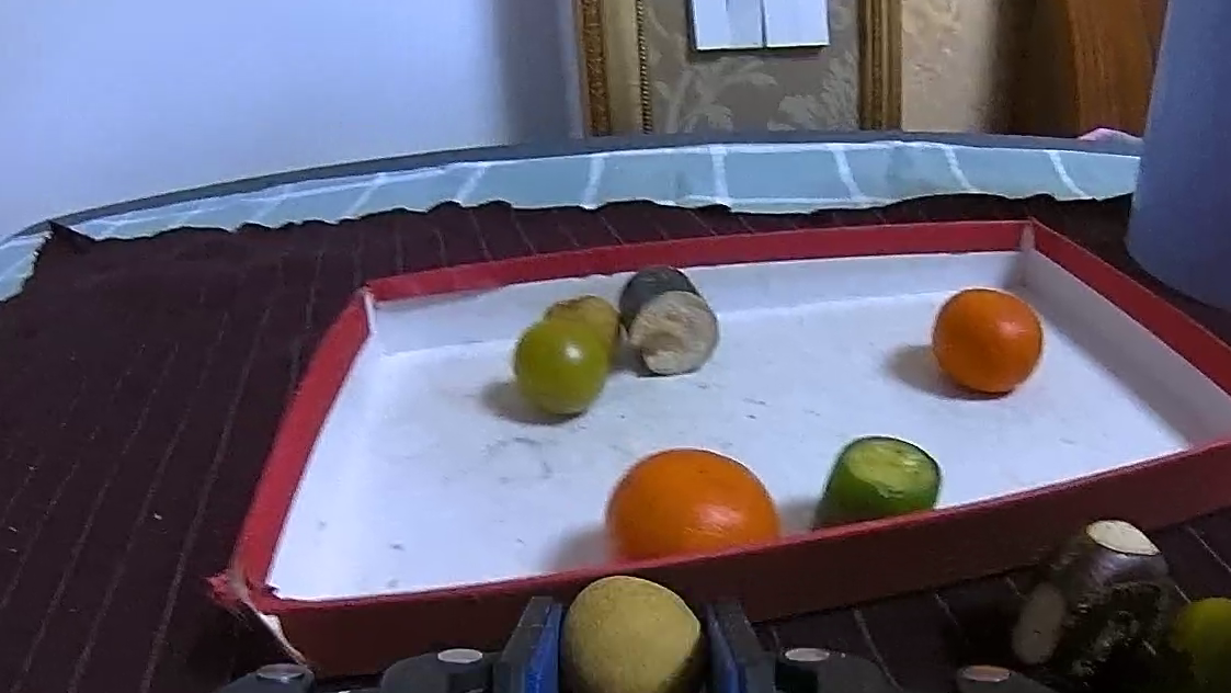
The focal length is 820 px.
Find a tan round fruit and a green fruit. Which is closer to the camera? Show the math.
Tan round fruit: at (630, 638), depth ≈ 13.5 cm
Green fruit: at (558, 356), depth ≈ 27.6 cm
Depths: 13.5 < 27.6
Closer: tan round fruit
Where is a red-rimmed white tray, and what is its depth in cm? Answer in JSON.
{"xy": [411, 504], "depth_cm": 24.9}
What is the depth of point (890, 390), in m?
0.288
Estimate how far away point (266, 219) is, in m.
0.564
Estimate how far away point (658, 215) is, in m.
0.464
